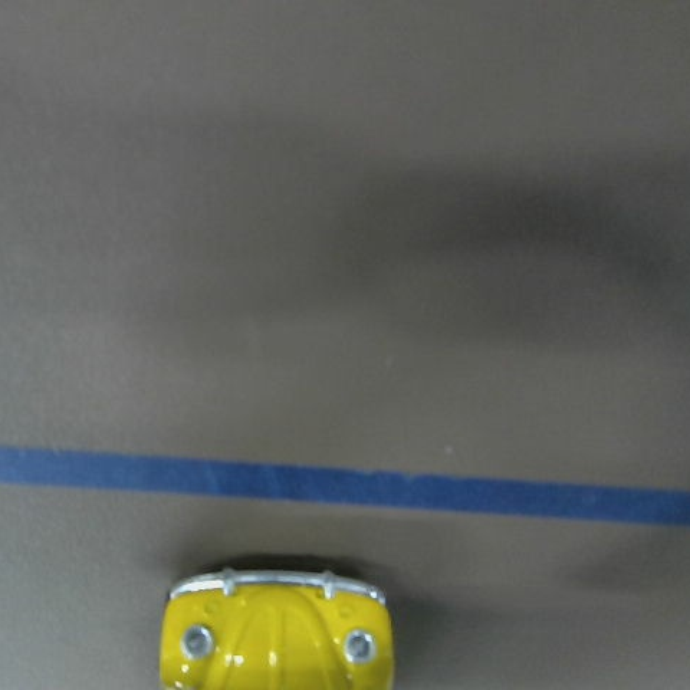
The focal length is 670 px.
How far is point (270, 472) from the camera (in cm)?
12.4
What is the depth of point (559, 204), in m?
0.091
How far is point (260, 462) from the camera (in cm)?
12.3
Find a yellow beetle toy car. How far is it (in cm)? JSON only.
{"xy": [240, 628], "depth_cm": 13.0}
